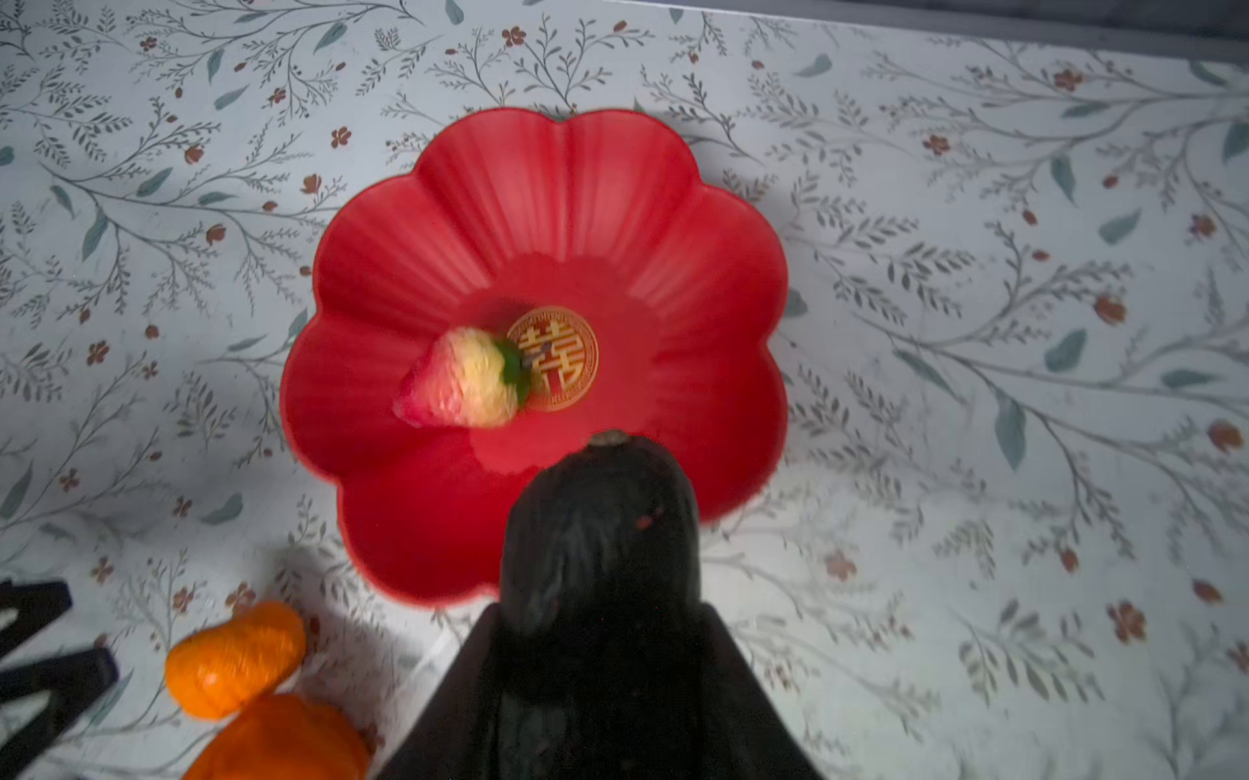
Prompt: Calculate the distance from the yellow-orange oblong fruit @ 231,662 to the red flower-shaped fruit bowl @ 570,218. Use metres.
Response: approximately 0.267m

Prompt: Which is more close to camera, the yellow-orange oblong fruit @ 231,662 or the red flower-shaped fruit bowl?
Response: the yellow-orange oblong fruit

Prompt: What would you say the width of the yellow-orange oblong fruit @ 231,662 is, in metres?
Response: approximately 0.035m

